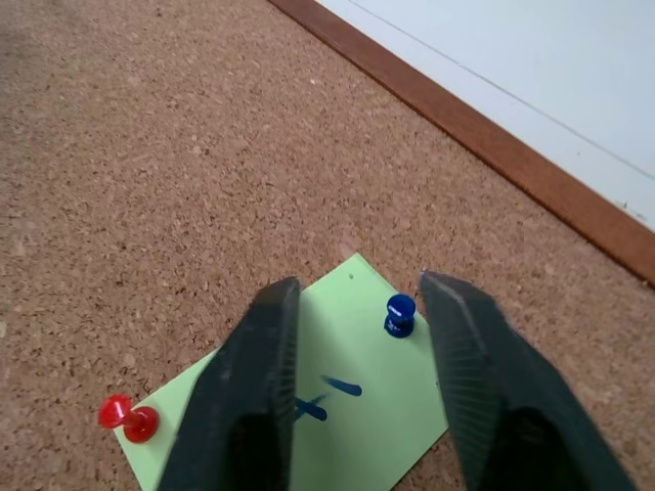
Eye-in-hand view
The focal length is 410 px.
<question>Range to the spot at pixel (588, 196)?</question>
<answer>131 millimeters</answer>
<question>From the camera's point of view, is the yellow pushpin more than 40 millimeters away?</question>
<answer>I'd need a view that shows the yellow pushpin, and this one doesn't.</answer>
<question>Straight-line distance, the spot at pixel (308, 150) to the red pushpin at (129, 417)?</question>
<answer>98 millimeters</answer>
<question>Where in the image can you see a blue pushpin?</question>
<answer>(399, 314)</answer>
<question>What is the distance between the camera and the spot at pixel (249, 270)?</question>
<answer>115 millimeters</answer>
